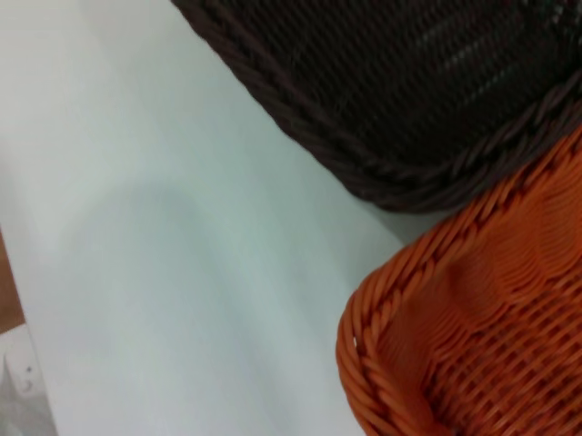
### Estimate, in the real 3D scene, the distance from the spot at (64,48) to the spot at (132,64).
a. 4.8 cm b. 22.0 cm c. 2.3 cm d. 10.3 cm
a.

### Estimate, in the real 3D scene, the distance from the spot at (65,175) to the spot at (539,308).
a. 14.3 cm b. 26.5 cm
b.

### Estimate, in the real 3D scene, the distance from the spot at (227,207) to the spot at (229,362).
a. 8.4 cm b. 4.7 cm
a.

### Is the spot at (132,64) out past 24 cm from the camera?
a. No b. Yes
b.

